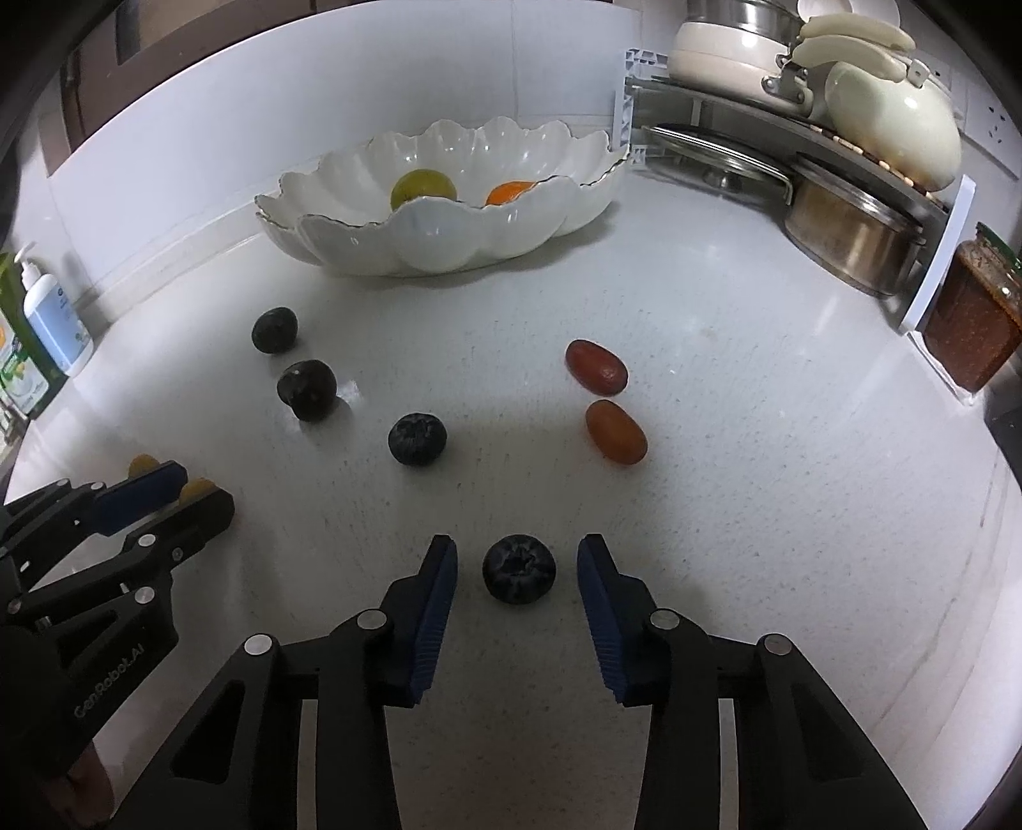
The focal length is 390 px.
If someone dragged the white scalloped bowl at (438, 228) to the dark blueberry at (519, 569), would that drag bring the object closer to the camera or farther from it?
closer

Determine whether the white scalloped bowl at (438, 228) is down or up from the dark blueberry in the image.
up

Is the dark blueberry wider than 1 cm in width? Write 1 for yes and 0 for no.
1

